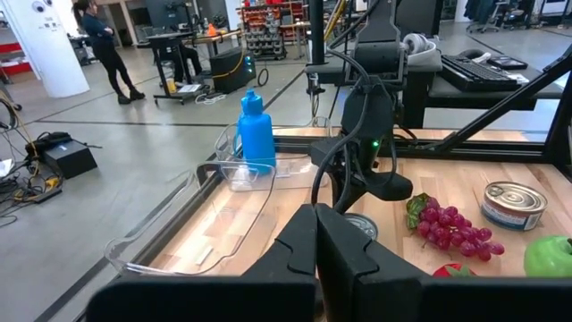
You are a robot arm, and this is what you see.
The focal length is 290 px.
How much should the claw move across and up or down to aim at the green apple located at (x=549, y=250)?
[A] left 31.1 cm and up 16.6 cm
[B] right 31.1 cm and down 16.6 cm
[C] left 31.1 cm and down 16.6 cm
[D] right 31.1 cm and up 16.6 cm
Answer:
B
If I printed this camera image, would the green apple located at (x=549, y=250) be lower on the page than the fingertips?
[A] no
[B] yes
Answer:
B
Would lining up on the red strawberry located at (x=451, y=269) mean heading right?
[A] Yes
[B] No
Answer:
A
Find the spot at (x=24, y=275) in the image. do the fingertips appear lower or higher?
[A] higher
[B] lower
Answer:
A
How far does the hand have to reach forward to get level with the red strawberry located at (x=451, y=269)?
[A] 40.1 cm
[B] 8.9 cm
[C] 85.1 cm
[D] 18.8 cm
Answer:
D
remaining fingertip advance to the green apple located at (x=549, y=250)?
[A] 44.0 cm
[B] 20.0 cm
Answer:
B
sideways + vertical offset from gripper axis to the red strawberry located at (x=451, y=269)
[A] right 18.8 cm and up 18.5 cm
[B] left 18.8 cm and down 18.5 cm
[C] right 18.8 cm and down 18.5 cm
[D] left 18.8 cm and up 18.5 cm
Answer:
C
